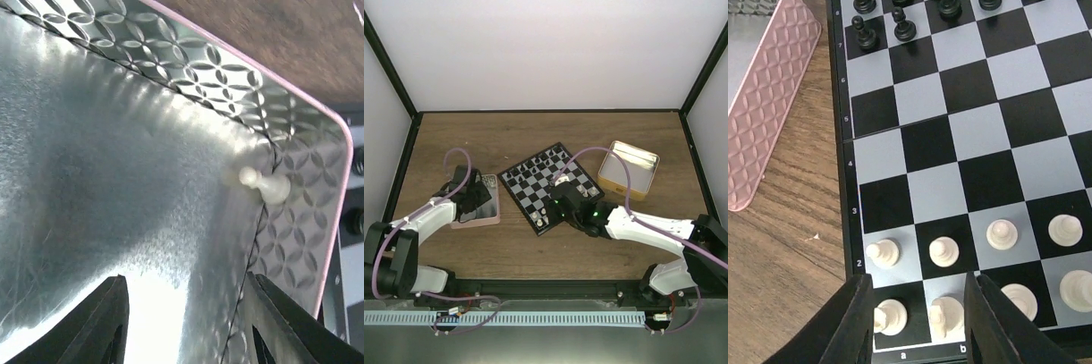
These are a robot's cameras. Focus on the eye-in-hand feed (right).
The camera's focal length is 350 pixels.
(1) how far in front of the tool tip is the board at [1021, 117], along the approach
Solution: 127 mm
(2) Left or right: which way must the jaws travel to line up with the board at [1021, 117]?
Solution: Right
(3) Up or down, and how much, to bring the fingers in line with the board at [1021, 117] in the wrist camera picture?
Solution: 13 mm up
